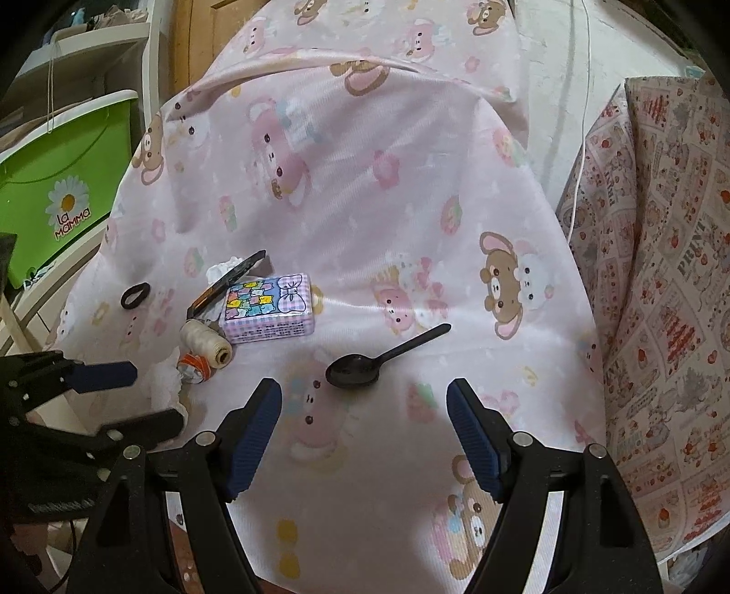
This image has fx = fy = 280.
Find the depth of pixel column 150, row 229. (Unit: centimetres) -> 24.3
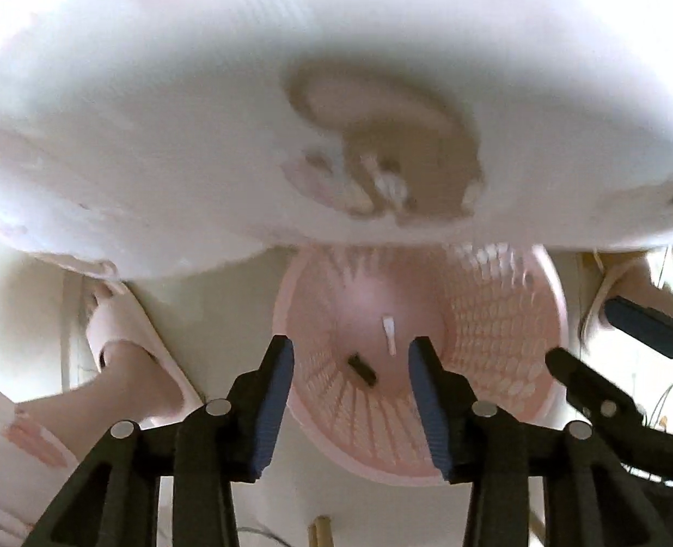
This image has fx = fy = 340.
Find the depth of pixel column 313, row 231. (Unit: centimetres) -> 15.1
